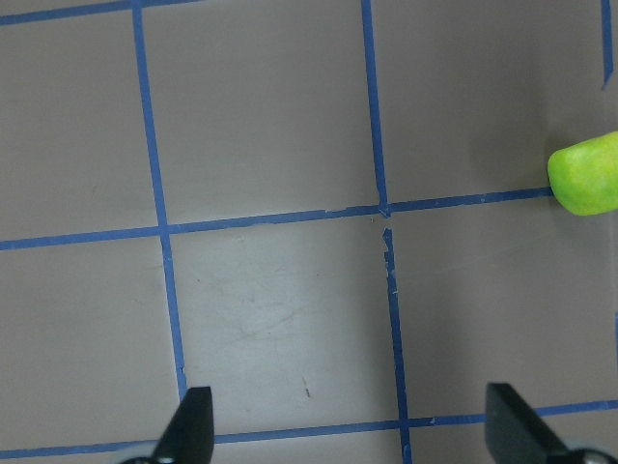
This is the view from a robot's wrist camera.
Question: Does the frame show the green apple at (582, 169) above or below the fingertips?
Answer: above

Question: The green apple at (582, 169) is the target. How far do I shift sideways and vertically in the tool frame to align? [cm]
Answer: right by 23.7, up by 8.7

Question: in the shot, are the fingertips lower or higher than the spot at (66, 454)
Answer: higher

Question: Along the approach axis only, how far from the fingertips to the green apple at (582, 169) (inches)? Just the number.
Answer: 10.5

